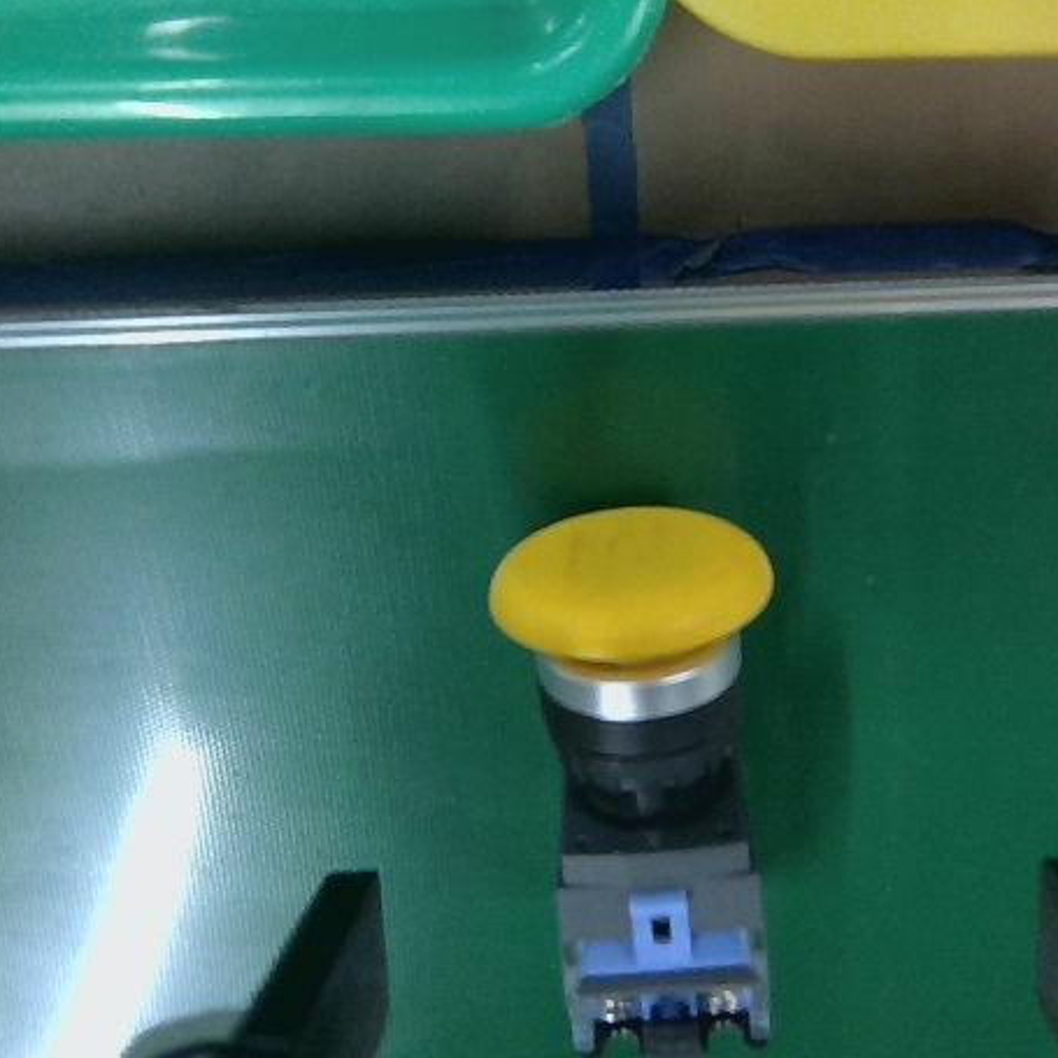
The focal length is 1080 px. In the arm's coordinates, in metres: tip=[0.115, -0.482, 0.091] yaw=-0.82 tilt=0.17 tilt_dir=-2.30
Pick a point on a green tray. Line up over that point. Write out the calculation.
Green tray: pixel (17, 36)
Where the gripper would land: (702, 889)
Offset right in the picture ≈ -0.120 m
Offset up in the picture ≈ 0.130 m
Picture right, in the arm's axes = (cos(yaw), sin(yaw)) = (cos(-0.82), sin(-0.82)) = (0.682, -0.731)
Picture up, in the arm's axes = (-sin(yaw), cos(yaw)) = (0.731, 0.682)
Move = offset right * picture right + offset up * picture up = -0.120 * (0.682, -0.731) + 0.130 * (0.731, 0.682) = (0.013, 0.176) m
Target = tip + move = (0.115, -0.482) + (0.013, 0.176) = (0.128, -0.306) m
Length of the move = sqrt(0.013^2 + 0.176^2) = 0.176 m
Lined up to begin with (within 0.02 m)? 0.176 >= 0.02, so no
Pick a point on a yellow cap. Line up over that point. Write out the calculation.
Yellow cap: pixel (622, 587)
Where the gripper would land: (702, 889)
Offset right in the picture ≈ -0.011 m
Offset up in the picture ≈ 0.046 m
Picture right, in the arm's axes = (cos(yaw), sin(yaw)) = (cos(-0.82), sin(-0.82)) = (0.682, -0.731)
Picture up, in the arm's axes = (-sin(yaw), cos(yaw)) = (0.731, 0.682)
Move = offset right * picture right + offset up * picture up = -0.011 * (0.682, -0.731) + 0.046 * (0.731, 0.682) = (0.026, 0.039) m
Target = tip + move = (0.115, -0.482) + (0.026, 0.039) = (0.141, -0.443) m
Length of the move = sqrt(0.026^2 + 0.039^2) = 0.047 m
Lined up to begin with (within 0.02 m)? 0.047 >= 0.02, so no
